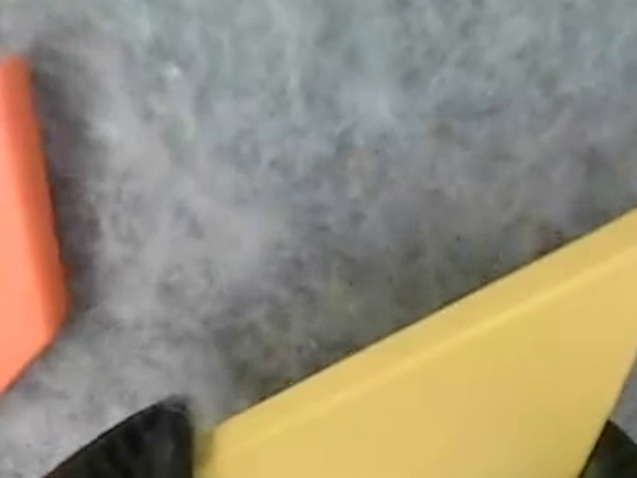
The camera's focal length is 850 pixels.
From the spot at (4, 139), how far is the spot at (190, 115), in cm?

Around 2 centimeters, point to point.

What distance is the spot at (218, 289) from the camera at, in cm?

Close to 11 centimeters.

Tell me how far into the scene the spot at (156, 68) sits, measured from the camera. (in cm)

Roughly 10 centimeters from the viewpoint.

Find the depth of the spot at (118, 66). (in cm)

The camera is 10 centimeters from the spot at (118, 66).

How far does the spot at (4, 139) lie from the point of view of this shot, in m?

Depth: 0.09 meters.

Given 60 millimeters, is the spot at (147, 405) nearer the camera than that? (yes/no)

No

